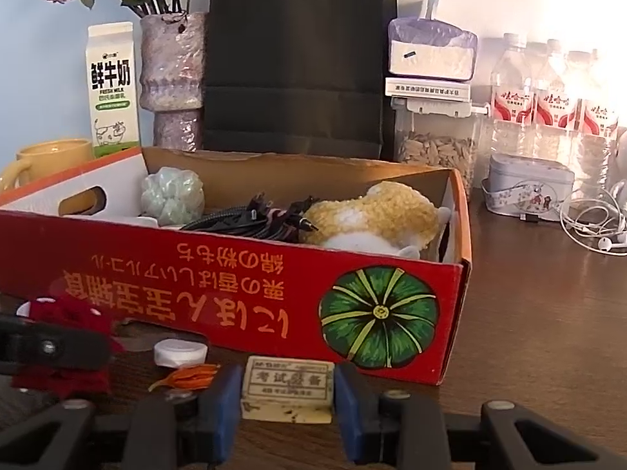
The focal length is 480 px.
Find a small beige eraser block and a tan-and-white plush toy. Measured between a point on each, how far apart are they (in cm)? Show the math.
Small beige eraser block: pixel (284, 390), depth ≈ 14.1 cm
Tan-and-white plush toy: pixel (388, 221), depth ≈ 31.6 cm
Difference in the image plane ≈ 9.4 cm
Depth difference = 31.6 - 14.1 = 17.5 cm
Total distance = √(difference in the image plane² + depth difference²) = √(9.4² + 17.5²) = 19.9 cm
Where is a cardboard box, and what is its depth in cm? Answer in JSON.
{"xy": [259, 297], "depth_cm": 24.7}
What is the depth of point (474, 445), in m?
0.086
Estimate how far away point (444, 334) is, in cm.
22.4
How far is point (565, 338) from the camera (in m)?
0.279
